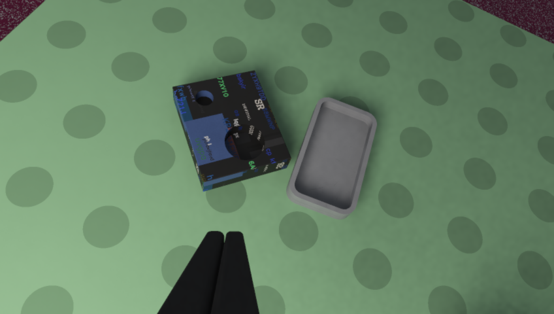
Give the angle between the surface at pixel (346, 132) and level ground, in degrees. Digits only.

0

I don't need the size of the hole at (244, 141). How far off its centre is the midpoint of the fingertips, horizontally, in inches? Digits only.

3.5

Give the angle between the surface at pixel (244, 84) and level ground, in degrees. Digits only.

0

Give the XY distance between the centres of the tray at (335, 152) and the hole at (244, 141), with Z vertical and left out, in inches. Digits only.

2.5

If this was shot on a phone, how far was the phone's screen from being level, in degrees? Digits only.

28

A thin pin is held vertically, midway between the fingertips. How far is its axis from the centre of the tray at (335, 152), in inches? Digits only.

4.6

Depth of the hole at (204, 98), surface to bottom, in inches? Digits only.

0.3

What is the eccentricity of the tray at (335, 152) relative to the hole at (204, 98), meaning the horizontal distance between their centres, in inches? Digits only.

3.7

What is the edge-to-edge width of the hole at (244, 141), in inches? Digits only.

1.0

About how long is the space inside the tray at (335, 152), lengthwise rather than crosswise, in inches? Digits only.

3.0

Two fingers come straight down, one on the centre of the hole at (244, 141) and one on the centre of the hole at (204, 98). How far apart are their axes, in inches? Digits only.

1.6

